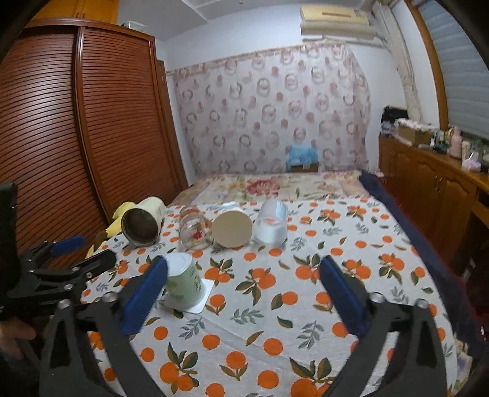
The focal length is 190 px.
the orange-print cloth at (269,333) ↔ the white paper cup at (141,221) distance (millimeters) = 382
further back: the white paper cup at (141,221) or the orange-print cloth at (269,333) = white paper cup
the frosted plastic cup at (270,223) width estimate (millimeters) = 51
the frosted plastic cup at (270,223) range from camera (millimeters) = 302
